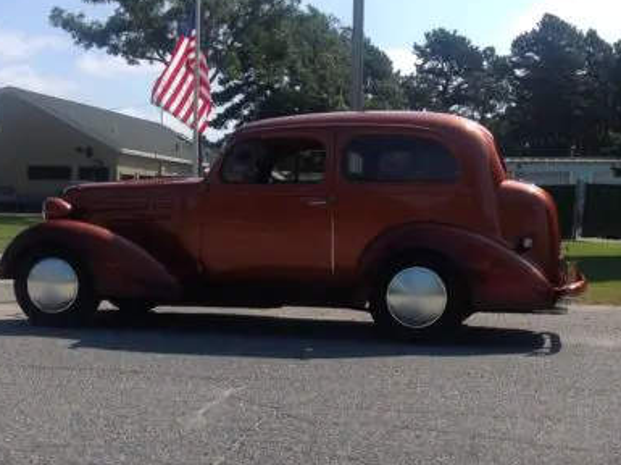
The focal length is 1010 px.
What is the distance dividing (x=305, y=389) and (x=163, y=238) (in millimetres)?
3222

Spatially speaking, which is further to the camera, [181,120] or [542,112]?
[542,112]

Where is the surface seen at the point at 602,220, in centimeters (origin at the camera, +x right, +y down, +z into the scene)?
(1050, -43, 3636)

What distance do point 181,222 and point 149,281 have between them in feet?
2.11

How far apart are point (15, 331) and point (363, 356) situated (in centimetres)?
326

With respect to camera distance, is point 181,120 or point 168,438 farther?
point 181,120

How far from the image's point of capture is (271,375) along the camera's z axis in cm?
696

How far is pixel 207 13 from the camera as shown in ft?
153

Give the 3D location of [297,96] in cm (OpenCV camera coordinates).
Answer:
(-60, -635, 4756)

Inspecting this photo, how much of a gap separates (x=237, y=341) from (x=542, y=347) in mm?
2548

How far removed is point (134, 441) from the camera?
17.1 ft

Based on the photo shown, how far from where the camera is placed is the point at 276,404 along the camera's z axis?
607 cm

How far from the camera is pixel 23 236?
30.4ft

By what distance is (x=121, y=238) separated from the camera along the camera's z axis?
30.0 feet

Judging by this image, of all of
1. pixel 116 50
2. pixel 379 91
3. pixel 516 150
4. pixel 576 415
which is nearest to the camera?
pixel 576 415

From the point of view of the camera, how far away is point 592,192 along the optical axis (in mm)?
36508

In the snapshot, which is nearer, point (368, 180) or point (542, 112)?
point (368, 180)

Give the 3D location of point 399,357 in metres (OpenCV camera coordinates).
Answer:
(0.68, 0.96, 7.70)

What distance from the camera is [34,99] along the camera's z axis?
58837 mm

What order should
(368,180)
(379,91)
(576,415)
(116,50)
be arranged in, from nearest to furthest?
1. (576,415)
2. (368,180)
3. (116,50)
4. (379,91)

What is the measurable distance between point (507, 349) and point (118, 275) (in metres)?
3.45

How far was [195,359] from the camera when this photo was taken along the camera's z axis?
7.56 metres

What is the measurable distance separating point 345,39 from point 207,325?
4783 cm
